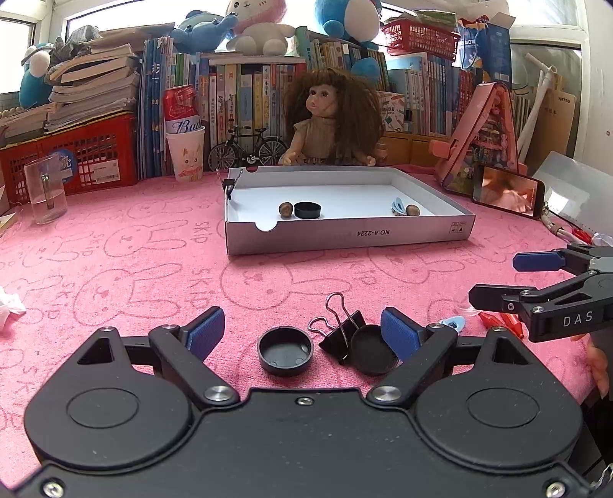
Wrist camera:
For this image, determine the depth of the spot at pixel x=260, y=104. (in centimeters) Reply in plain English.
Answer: Along the camera's viewing axis, the spot at pixel x=260, y=104 is 56.7 cm out.
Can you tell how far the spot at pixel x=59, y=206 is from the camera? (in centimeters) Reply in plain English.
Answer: The z-distance from the camera to the spot at pixel x=59, y=206 is 34.2 cm.
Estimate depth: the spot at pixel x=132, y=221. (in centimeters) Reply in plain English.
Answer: The spot at pixel x=132, y=221 has a depth from the camera of 33.5 cm.
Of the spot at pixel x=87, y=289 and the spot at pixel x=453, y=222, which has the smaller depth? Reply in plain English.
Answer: Of the spot at pixel x=87, y=289 and the spot at pixel x=453, y=222, nearest the camera position is the spot at pixel x=87, y=289.
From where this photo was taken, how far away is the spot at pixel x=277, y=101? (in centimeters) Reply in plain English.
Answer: The camera's distance to the spot at pixel x=277, y=101 comes out to 56.5 cm.
